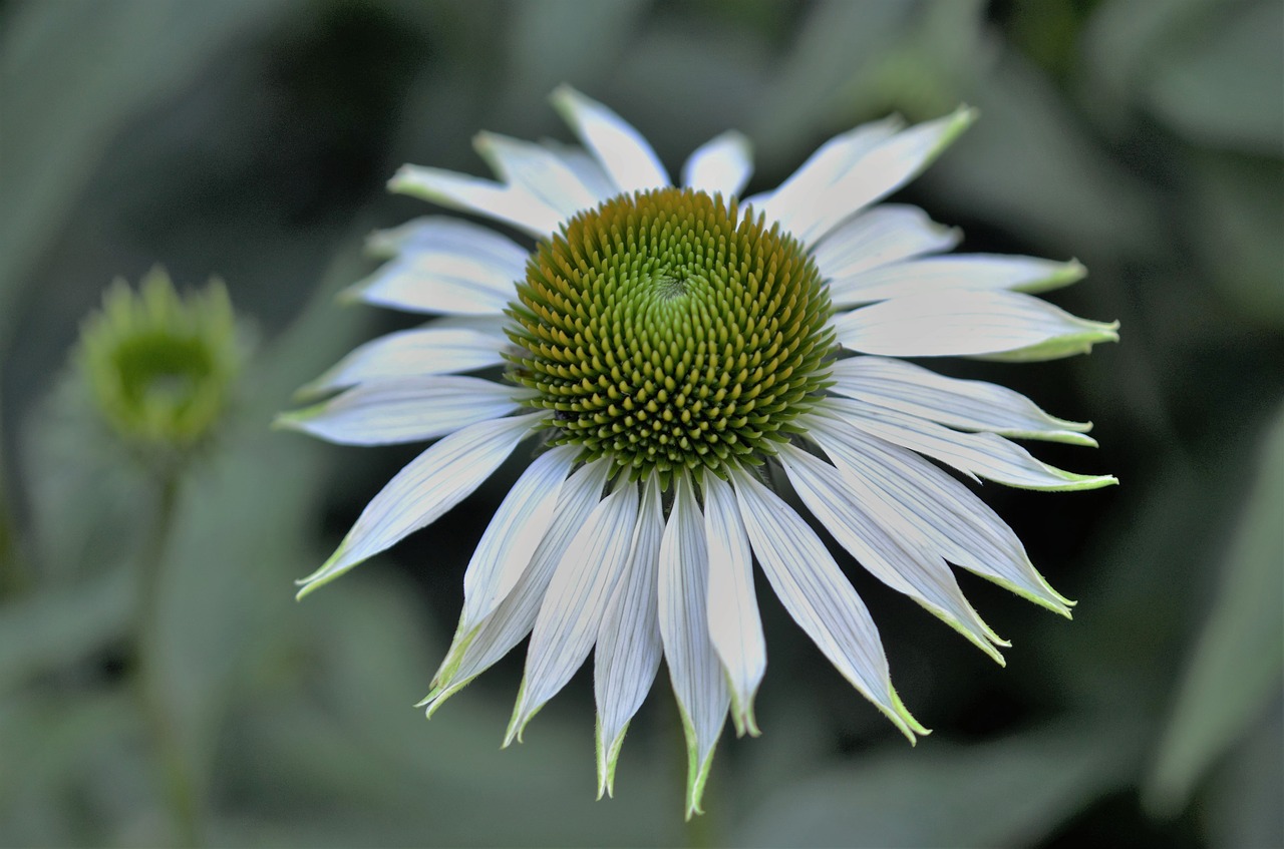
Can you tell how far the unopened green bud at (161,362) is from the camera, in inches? 9.2
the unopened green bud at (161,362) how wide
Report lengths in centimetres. 2.2
